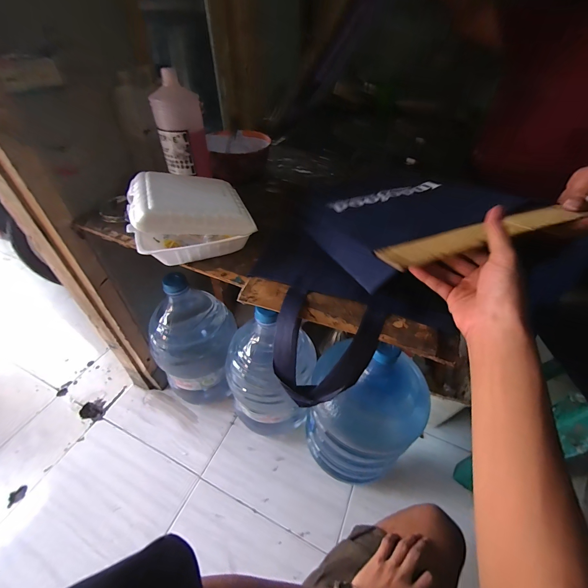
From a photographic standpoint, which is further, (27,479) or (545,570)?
(27,479)

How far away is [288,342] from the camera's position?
38.1cm

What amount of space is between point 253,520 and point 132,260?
29.29 inches

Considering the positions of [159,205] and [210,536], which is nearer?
[159,205]

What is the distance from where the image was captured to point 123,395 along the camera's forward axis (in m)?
1.002

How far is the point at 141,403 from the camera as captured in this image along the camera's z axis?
980 millimetres

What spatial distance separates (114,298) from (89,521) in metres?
0.646

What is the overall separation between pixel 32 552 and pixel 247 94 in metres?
1.524

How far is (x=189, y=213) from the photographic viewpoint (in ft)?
1.382

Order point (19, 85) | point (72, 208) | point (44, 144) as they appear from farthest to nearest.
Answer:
point (72, 208) > point (44, 144) > point (19, 85)

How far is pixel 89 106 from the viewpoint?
20.81 inches

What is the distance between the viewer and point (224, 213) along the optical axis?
44.0cm

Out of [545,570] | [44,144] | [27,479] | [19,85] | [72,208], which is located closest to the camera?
[545,570]

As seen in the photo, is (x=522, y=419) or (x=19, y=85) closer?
(x=522, y=419)

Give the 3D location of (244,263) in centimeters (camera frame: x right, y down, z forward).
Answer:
(-8.5, -5.2, 48.7)

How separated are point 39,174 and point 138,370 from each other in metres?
0.612

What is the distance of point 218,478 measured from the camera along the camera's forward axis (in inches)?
32.15

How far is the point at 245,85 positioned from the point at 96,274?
83.9 centimetres

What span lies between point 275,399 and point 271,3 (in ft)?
3.871

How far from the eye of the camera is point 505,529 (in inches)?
9.04

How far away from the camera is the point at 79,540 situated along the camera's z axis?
0.787m

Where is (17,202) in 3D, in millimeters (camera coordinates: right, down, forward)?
(-499, -164, 515)

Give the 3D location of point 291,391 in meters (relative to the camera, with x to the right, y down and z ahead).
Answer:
(-0.004, 0.131, 0.386)
